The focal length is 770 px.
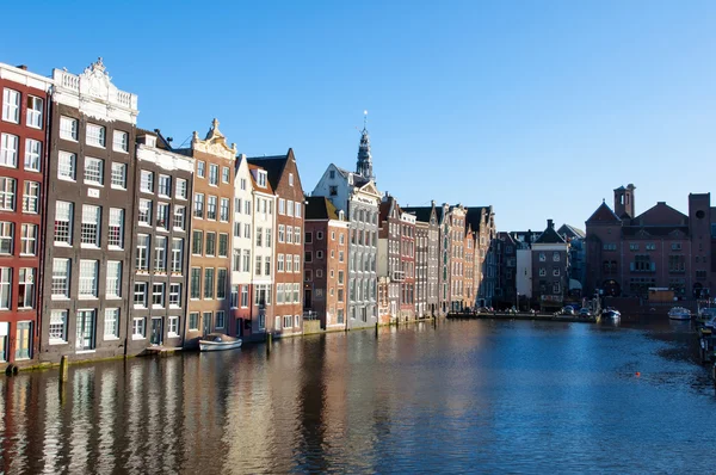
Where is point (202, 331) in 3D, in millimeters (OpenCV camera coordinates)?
(-14456, 8696, 71562)

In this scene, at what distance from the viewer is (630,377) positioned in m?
57.1

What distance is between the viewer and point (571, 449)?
3322cm

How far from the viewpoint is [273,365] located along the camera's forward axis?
59.7 m

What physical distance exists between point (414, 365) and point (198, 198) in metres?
25.6

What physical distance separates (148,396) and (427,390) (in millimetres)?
17156

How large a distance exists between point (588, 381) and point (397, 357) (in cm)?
1866

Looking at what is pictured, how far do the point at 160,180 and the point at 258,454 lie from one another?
39029 mm

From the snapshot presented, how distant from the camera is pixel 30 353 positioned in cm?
5219

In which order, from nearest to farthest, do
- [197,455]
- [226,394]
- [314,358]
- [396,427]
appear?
1. [197,455]
2. [396,427]
3. [226,394]
4. [314,358]

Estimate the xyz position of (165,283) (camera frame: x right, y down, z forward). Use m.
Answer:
(-16.56, 3.95, 66.25)

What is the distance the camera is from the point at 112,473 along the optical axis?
28188mm

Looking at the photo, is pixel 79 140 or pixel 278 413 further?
pixel 79 140

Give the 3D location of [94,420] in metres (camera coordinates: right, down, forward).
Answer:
(-12.53, 8.72, 36.72)

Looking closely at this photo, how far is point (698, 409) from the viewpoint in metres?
43.2

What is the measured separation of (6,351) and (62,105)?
17619 mm

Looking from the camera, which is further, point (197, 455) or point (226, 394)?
point (226, 394)

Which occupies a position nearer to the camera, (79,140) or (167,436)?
(167,436)

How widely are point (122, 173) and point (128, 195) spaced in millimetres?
1763

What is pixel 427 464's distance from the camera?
30.2 m

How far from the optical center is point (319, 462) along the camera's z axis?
3052 centimetres

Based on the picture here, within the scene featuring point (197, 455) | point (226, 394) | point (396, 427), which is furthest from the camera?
point (226, 394)

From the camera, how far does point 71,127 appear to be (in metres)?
56.2
